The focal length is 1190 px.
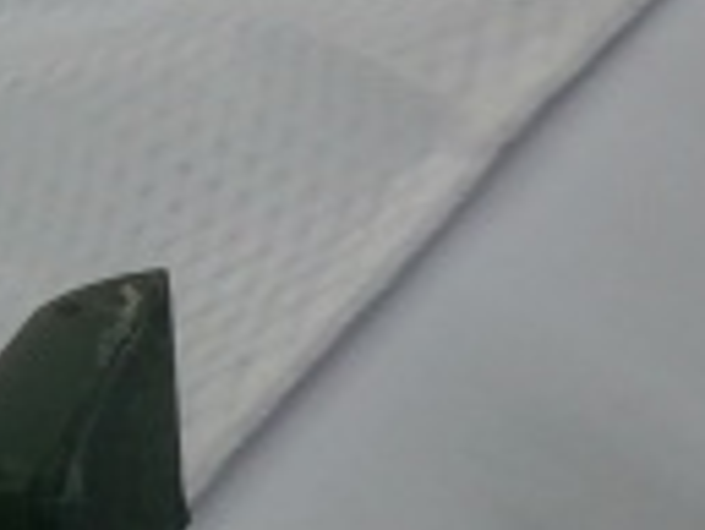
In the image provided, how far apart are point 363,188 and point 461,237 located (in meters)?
0.021

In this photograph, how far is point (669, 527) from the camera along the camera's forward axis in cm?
15.2

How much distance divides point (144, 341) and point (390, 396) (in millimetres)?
83

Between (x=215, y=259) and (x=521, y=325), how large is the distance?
5.5 cm

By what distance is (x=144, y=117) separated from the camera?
228 mm

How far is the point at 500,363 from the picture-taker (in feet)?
0.574

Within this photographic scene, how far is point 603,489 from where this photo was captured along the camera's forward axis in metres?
0.158

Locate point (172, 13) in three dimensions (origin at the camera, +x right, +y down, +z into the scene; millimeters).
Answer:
(-36, -50, 244)

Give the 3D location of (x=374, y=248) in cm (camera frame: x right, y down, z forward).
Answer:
(0.4, -0.3, 19.5)

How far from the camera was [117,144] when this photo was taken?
22.6 cm

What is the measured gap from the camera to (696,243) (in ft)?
0.585

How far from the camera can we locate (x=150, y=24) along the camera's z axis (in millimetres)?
244

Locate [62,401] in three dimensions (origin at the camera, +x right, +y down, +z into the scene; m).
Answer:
(-0.020, 0.009, 0.082)

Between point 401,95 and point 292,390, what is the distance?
0.062 meters

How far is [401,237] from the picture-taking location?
194 millimetres

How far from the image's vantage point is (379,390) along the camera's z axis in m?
0.178
